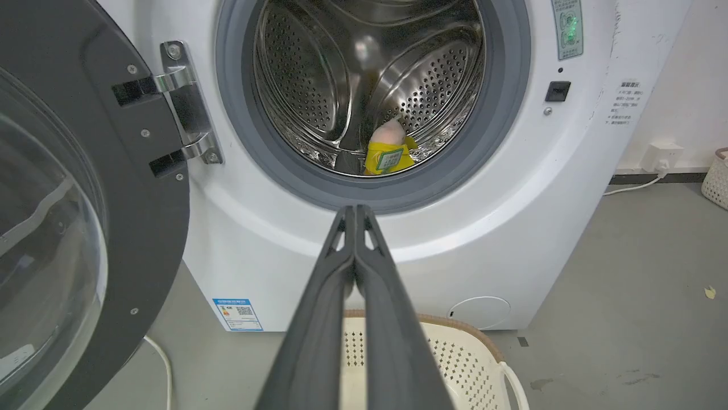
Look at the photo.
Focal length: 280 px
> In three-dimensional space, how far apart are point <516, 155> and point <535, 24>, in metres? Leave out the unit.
0.143
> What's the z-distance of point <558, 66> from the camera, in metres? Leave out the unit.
0.295
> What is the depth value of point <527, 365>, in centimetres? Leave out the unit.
53.5
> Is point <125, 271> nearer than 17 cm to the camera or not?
no
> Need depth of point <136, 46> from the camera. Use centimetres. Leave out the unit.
28.2
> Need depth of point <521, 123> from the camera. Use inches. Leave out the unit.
13.1
